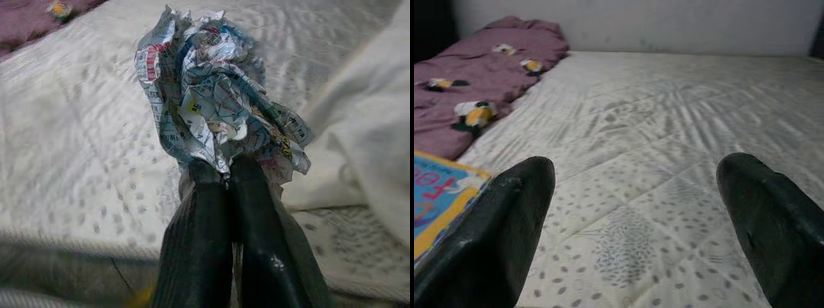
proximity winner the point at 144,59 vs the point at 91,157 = point at 144,59
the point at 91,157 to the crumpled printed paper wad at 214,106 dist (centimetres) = 25
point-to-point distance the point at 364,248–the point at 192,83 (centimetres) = 18
